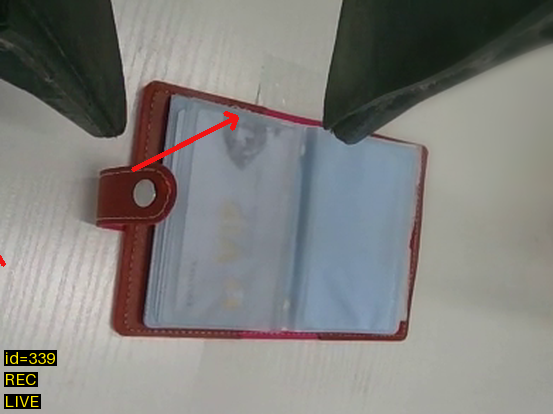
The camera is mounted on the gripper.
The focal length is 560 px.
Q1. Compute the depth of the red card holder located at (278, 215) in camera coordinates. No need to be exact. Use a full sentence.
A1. The camera sees the red card holder located at (278, 215) at a depth of 10 inches.

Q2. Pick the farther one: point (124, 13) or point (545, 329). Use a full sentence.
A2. Comparing point (545, 329) and point (124, 13), the more distant object is point (545, 329).

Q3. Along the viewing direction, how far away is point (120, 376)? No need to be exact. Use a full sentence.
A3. Relative to the camera, point (120, 376) sits at a depth of 9 inches.

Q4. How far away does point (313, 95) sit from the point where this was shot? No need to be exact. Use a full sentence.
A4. The distance from the camera to point (313, 95) is 10 inches.

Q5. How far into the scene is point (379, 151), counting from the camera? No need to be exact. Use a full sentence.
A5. Point (379, 151) has a depth from the camera of 11 inches.

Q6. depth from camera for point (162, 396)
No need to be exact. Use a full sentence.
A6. Point (162, 396) sits 9 inches from the camera.

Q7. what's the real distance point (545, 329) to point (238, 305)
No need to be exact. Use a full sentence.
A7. The Euclidean distance from point (545, 329) to point (238, 305) measures 9 inches.

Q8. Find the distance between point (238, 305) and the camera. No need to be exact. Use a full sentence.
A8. The image puts point (238, 305) at a depth of 9 inches.

